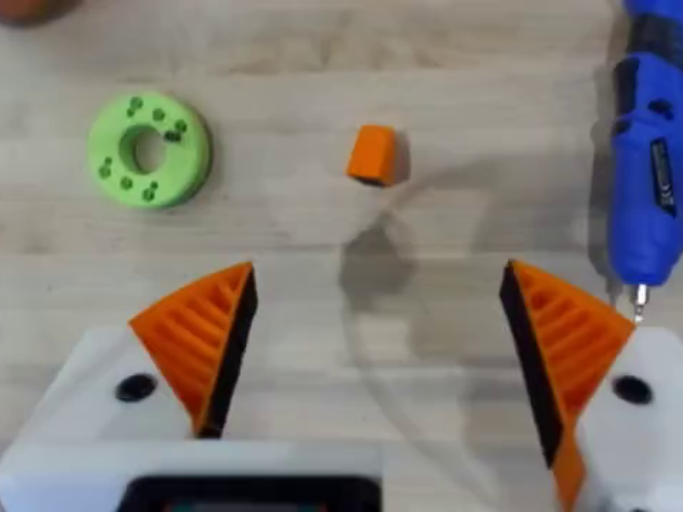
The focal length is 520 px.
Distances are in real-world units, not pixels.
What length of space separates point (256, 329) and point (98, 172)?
0.548ft

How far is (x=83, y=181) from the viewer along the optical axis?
42.5 cm

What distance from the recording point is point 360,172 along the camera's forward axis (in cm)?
30.6

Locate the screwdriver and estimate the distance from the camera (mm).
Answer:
(658, 157), 317 mm

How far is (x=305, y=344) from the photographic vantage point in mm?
407

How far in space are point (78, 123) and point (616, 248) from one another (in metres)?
0.41

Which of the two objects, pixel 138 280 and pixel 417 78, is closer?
pixel 417 78

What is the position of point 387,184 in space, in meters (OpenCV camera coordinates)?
(0.033, -0.051, 0.368)

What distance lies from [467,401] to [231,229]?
22.4 cm

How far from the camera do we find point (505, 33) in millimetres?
367

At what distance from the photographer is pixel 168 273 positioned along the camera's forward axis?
1.376ft

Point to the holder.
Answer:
(150, 150)

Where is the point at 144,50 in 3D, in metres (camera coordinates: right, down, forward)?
(-0.152, -0.160, 0.410)

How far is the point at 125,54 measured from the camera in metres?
0.41

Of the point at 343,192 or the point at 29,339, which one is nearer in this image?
the point at 343,192

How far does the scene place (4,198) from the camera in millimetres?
436

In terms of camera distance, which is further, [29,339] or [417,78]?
[29,339]

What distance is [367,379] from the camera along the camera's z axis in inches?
15.83

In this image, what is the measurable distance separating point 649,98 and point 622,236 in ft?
0.29
